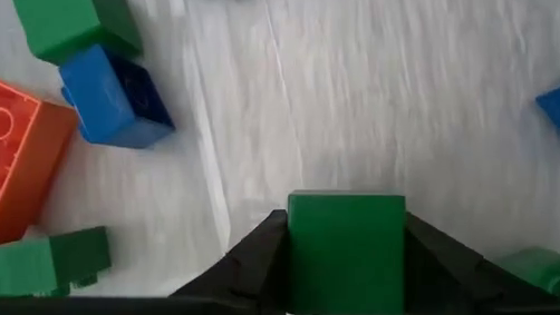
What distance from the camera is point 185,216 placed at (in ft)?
0.518

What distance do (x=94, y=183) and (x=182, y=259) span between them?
5.3 centimetres

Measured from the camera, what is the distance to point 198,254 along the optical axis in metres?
0.156

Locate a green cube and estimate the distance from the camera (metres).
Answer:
(346, 253), 0.089 metres

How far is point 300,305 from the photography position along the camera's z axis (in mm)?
89

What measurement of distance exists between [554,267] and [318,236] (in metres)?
0.087

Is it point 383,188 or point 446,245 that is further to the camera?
point 383,188

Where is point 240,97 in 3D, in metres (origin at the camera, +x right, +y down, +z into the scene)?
(-0.017, -0.026, 0.157)

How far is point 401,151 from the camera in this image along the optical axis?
144 mm

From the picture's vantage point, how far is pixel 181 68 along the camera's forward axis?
16.2cm

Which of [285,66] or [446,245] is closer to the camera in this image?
[446,245]

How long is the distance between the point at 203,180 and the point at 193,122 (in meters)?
0.026

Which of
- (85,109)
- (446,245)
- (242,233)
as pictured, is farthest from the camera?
(242,233)

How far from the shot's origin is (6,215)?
0.497 feet

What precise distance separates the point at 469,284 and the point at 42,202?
0.178 meters

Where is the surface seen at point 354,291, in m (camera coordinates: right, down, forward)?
(0.018, 0.033, 0.088)

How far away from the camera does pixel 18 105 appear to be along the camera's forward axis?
0.150 m

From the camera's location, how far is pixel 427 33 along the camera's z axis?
14.5 cm
